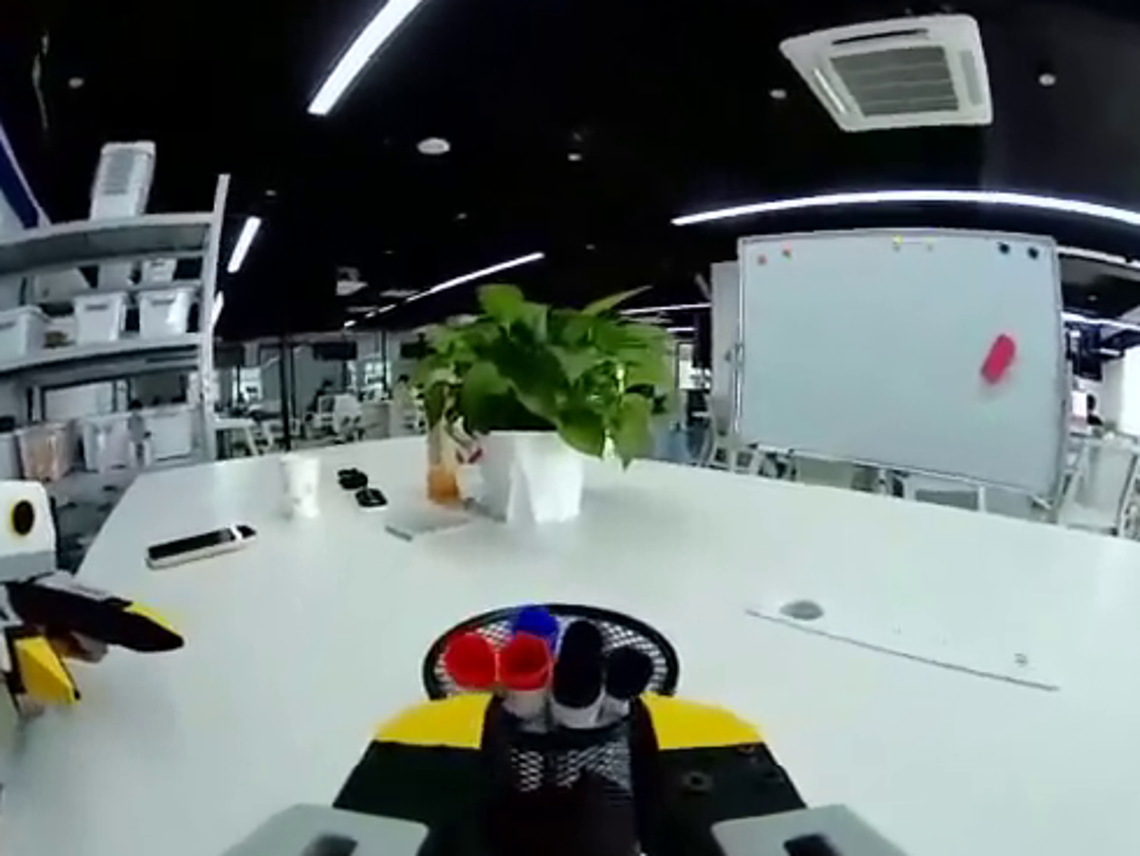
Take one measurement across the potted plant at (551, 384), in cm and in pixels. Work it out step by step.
True size ≈ 27.8 cm
Edges: (478, 436), (641, 323)
Apparent size = √((641 − 478)² + (436 − 323)²) = 198 px
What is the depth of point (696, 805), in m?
0.065
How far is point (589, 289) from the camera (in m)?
4.990
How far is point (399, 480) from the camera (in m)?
1.013
